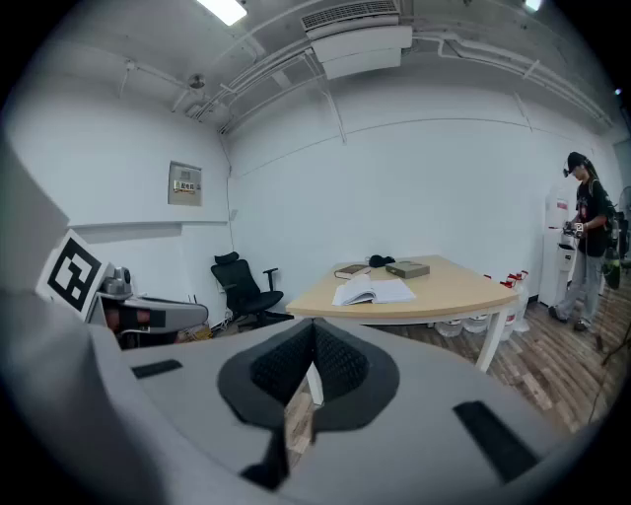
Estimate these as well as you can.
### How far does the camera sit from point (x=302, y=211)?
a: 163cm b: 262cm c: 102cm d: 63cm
a

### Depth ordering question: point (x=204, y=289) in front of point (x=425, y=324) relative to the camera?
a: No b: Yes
a

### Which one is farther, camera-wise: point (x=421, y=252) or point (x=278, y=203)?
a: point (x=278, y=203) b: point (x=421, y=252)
a

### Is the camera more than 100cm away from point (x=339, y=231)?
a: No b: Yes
b

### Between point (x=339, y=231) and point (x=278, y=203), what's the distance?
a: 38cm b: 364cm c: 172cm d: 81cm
d

